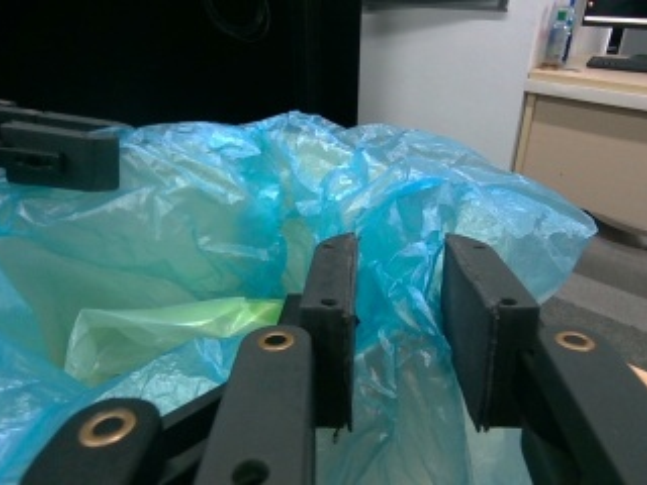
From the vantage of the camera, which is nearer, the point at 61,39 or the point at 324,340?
the point at 324,340

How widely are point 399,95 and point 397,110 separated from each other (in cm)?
5.7

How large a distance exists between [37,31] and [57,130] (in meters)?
1.207

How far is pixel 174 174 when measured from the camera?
0.713ft

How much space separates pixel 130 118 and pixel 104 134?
130.4cm

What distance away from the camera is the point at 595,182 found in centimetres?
134.0

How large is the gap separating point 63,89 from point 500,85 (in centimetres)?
129.4

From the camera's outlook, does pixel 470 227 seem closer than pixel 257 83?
Yes

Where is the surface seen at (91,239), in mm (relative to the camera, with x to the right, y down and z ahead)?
(-102, -1, 205)

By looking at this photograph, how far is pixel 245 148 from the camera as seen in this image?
0.227 metres

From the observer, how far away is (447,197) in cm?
14.2

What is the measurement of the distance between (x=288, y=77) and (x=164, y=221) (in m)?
1.560

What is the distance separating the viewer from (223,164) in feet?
0.728

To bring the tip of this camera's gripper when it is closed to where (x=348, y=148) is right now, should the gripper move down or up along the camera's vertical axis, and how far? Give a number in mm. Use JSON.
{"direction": "up", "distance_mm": 51}

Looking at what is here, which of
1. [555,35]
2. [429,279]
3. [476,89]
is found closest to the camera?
[429,279]

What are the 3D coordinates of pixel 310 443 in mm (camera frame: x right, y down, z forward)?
(-1, 24, 53)

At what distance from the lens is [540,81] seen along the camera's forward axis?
132.1 cm

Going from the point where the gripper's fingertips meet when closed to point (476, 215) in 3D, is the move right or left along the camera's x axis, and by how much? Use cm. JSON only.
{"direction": "right", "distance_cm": 3.0}

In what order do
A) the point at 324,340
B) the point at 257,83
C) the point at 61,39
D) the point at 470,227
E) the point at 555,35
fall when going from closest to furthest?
the point at 324,340
the point at 470,227
the point at 61,39
the point at 555,35
the point at 257,83

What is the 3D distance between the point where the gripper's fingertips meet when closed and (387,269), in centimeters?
1.2

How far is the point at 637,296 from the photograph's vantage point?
146.6 cm

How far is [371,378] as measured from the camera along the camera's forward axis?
104 millimetres

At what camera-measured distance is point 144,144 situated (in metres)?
0.220

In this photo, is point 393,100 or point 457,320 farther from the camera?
point 393,100

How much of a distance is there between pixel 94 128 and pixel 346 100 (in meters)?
1.468

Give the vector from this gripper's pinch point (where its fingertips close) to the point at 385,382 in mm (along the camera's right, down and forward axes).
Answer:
(-4, 27, -8)

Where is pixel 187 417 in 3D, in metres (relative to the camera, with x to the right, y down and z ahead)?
(-0.020, 0.026, 0.068)
